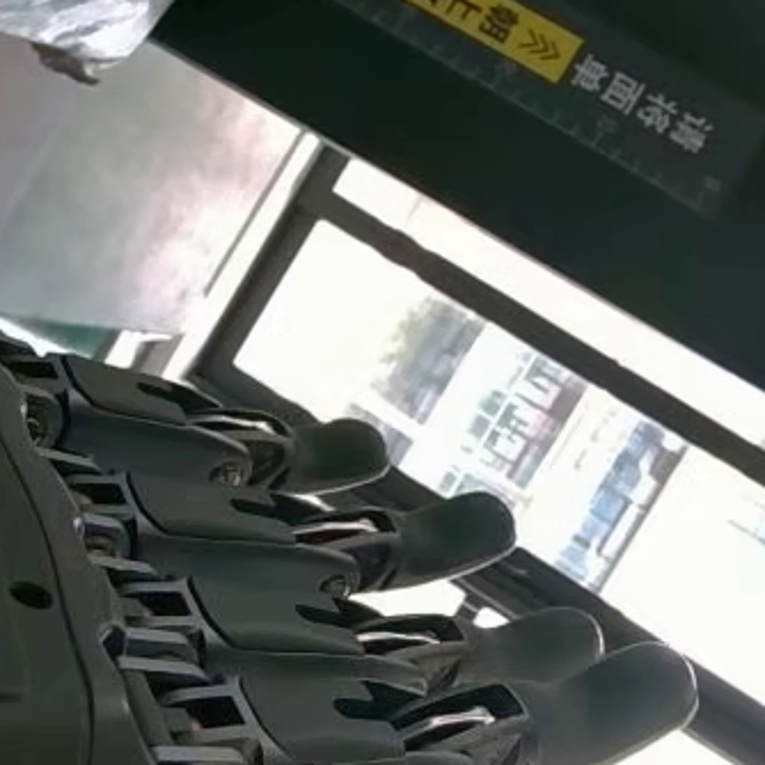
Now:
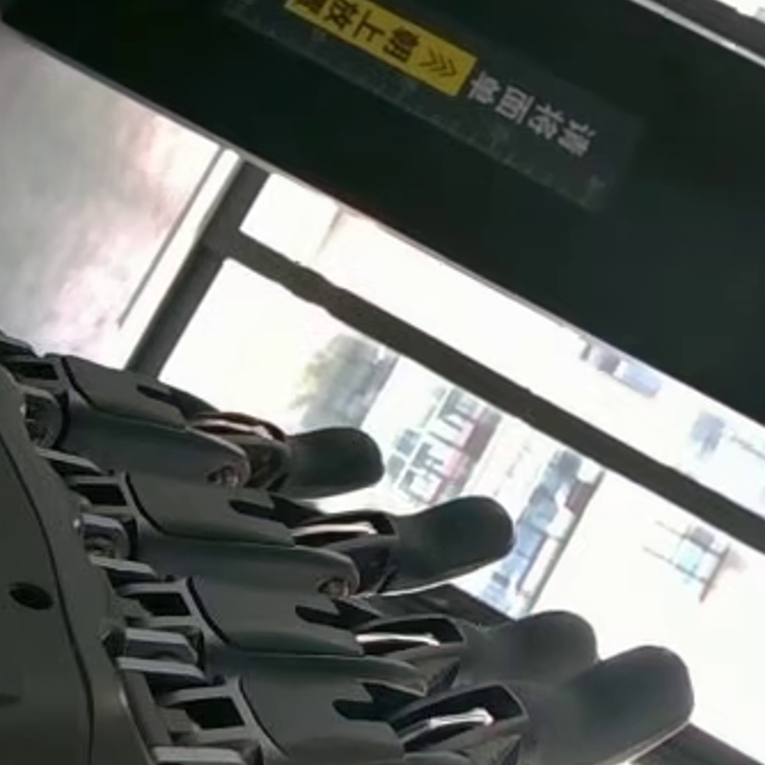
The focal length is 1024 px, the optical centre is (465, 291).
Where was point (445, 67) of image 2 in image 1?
[547, 49]
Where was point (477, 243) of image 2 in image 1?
[574, 246]
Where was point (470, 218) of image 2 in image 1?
[568, 218]
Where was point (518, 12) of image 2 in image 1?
out of view
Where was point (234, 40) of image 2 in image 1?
[318, 15]
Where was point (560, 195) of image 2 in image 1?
[668, 195]
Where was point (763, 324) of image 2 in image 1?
out of view
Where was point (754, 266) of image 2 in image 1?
out of view
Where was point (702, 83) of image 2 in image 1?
out of view
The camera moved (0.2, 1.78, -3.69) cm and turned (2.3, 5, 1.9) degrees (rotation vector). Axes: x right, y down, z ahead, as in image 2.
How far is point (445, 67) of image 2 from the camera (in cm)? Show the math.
In image 1: (547, 49)
Lens distortion: small
Corrected for the turn = (547, 49) rotated by (-2.3, -5, -1.9) degrees = (450, 92)
Disparity in y = 92 − 67 = 25 px
Pixels from centre = 92 − 291 = -199 px
Depth = (focal length × move down − pixels from centre × move ahead) / disparity = (1024 × 1.78 − (-199) × (-3.69)) / 25 = (1822.72 − 734.31) / 25 = 1088.41 / 25 = 43.5 cm
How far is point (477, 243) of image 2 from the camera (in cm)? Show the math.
In image 1: (574, 246)
Lens distortion: small
Corrected for the turn = (574, 246) rotated by (-2.3, -5, -1.9) degrees = (483, 285)
Disparity in y = 285 − 243 = 42 px
Pixels from centre = 285 − 291 = -6 px
Depth = (focal length × move down − pixels from centre × move ahead) / disparity = (1024 × 1.78 − (-6) × (-3.69)) / 42 = (1822.72 − 22.14) / 42 = 1800.58 / 42 = 42.9 cm
